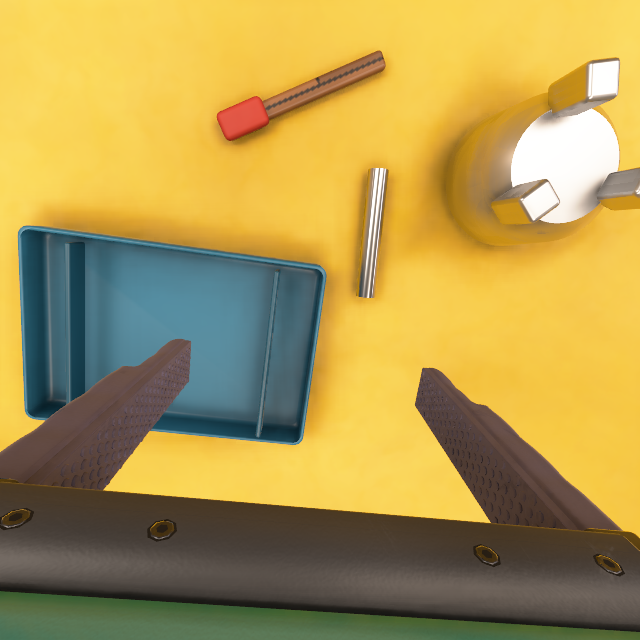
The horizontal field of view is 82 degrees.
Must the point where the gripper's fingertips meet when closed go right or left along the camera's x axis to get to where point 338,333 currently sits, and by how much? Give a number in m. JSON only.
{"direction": "right", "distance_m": 0.023}

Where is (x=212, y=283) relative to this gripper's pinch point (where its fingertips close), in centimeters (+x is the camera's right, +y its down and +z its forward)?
(-7.9, -6.0, 8.8)

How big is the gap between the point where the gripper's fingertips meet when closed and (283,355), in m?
0.11

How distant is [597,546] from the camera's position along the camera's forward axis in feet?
0.24

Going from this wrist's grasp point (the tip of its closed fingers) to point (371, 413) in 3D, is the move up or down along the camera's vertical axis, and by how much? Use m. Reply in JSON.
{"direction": "down", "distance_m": 0.054}

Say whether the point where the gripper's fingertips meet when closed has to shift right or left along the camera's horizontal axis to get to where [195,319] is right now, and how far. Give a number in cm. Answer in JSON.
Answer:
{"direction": "left", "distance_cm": 9.5}

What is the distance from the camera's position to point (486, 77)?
273mm

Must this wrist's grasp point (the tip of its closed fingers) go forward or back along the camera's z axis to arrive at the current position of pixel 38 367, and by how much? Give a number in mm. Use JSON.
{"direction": "forward", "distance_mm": 86}

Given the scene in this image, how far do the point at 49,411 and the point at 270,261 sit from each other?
0.22 meters

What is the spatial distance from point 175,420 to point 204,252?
0.15m

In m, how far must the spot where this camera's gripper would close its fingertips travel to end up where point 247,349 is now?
0.12

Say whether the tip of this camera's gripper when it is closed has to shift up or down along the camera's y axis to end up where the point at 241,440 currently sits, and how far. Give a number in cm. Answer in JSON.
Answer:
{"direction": "down", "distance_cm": 7.9}

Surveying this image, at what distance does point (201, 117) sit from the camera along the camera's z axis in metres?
0.27

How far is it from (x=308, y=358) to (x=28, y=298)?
0.22 meters

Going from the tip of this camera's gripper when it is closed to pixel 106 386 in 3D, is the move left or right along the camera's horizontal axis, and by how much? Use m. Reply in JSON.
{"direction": "left", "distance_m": 0.070}

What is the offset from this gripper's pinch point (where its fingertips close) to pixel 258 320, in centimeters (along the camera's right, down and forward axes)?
(-4.4, -3.0, 9.7)

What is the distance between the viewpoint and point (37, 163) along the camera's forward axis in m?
0.27

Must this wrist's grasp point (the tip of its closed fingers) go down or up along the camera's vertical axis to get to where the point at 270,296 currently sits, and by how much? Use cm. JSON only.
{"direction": "up", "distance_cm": 5.0}

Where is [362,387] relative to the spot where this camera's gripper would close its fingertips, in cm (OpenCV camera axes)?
(4.5, 3.0, 11.9)

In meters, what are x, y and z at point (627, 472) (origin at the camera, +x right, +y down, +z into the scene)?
(0.303, 0.150, 0.359)
